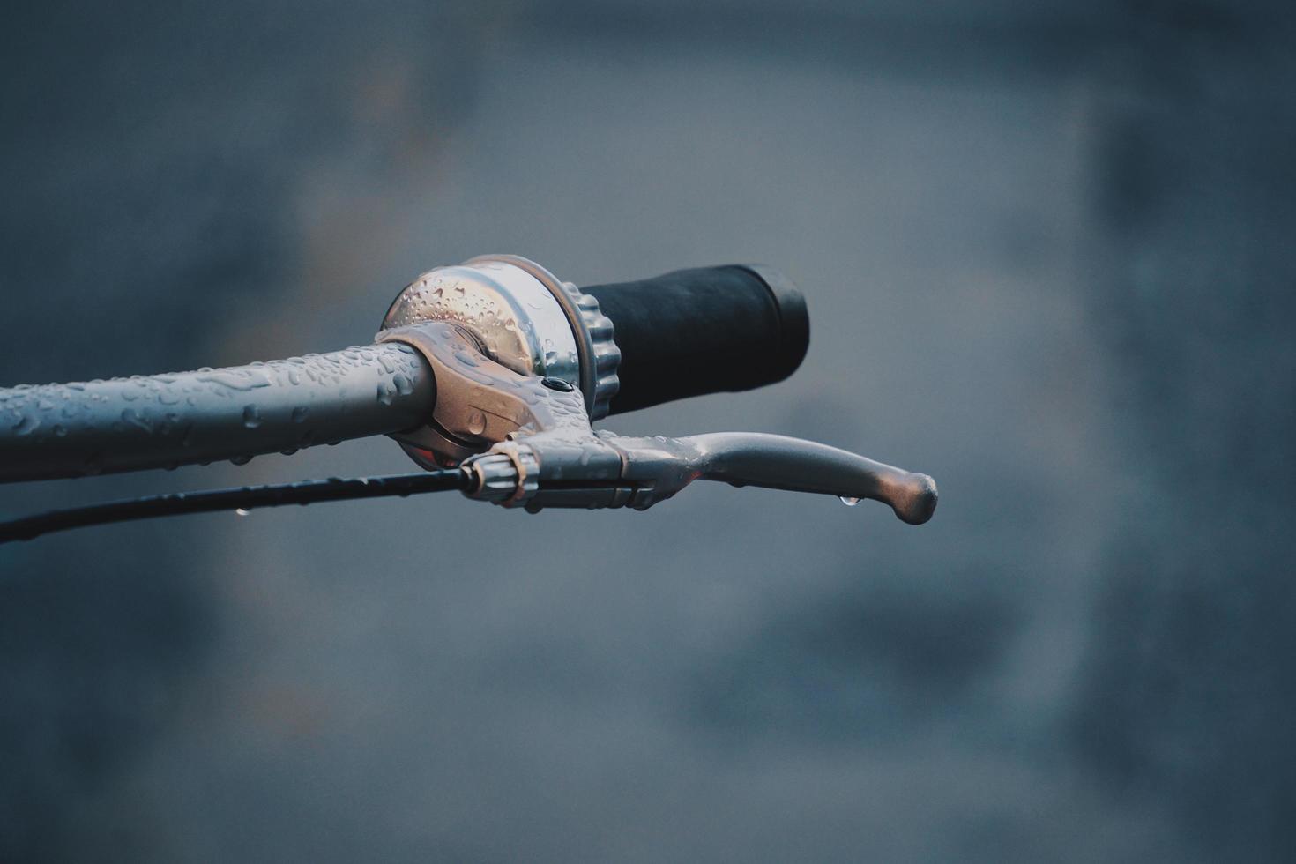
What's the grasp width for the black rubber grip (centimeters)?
3.2 cm.
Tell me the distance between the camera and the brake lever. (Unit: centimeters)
48.6 cm.
